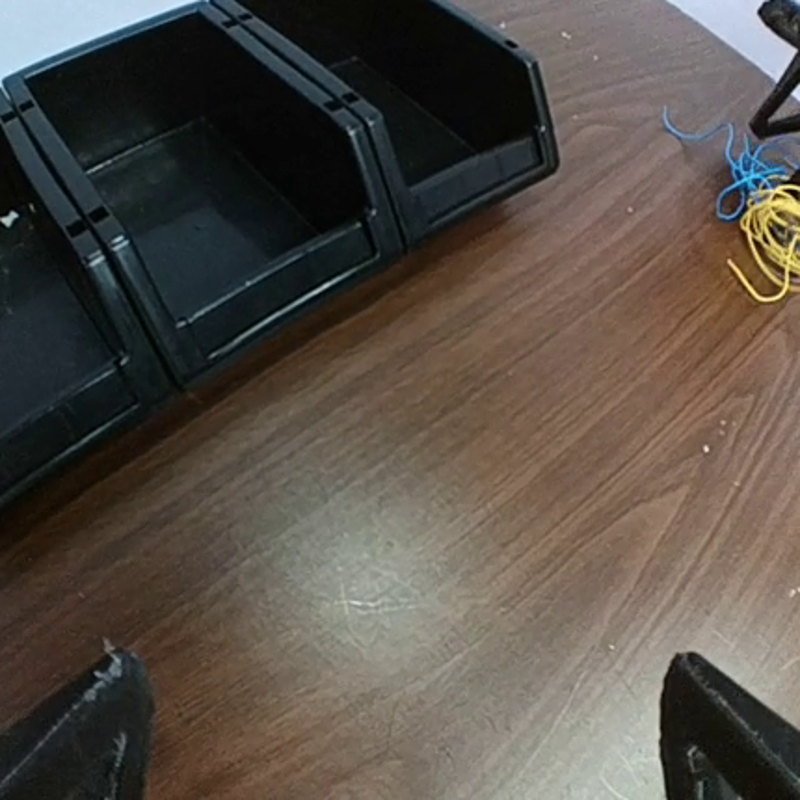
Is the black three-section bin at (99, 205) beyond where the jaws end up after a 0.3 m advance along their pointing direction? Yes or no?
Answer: no
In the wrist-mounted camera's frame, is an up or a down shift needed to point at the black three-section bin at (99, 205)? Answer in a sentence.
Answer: Camera frame says up.
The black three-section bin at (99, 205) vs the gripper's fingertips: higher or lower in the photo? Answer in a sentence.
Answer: In the photo, the black three-section bin at (99, 205) appears higher than the gripper's fingertips.
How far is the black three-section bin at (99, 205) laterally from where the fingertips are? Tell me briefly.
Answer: Estimate: 0.115 m left.
